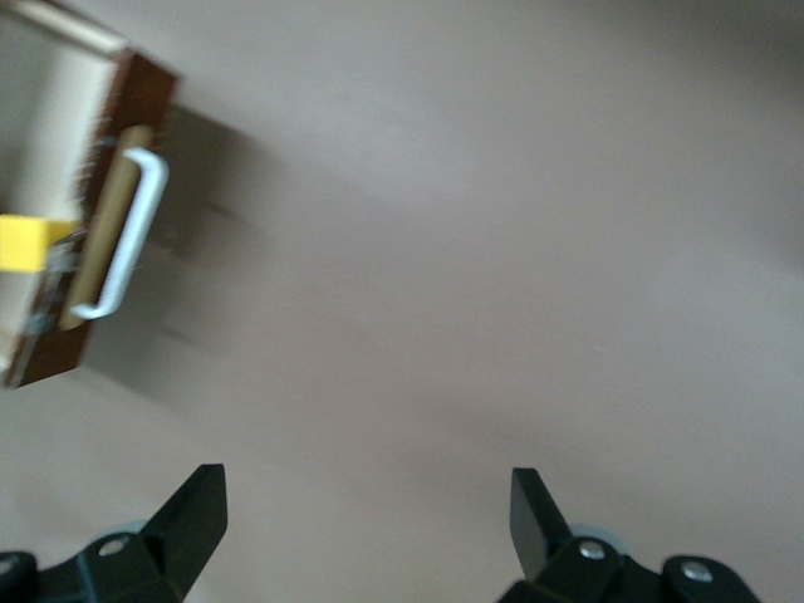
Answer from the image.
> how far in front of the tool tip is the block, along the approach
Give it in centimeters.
29.1
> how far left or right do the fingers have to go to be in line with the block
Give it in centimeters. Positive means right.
-33.2
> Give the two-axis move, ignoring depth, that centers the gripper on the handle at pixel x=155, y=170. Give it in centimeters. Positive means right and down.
(-22.2, -15.1)
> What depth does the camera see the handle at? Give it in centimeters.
45.5
